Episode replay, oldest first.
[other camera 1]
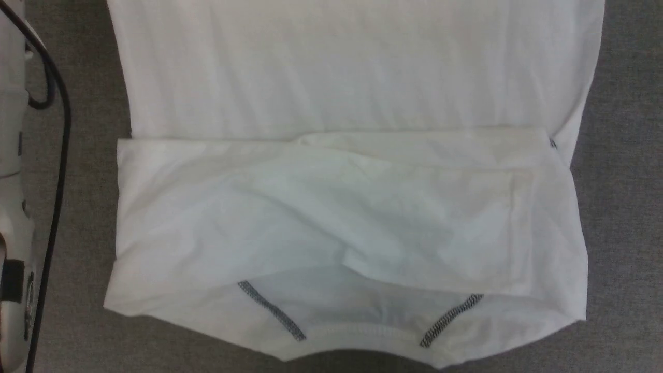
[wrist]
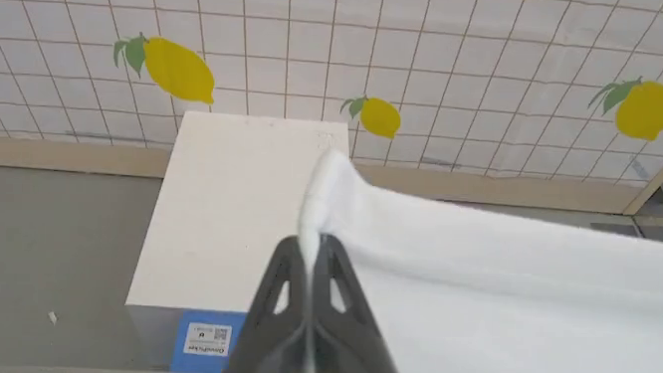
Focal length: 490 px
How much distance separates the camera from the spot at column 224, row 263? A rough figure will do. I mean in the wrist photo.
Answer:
0.50 m
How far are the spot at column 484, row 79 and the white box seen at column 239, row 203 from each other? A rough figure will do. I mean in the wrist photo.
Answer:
0.33 m
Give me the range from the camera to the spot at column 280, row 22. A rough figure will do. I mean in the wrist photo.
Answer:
0.56 m
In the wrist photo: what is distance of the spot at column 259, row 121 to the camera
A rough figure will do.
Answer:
0.66 m
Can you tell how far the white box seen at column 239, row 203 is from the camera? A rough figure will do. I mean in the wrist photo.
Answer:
0.56 m
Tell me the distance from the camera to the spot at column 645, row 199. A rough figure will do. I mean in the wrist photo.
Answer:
0.78 m
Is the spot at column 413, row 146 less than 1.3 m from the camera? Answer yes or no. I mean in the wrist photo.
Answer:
Yes
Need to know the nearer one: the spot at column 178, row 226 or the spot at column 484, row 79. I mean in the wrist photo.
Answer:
The spot at column 178, row 226
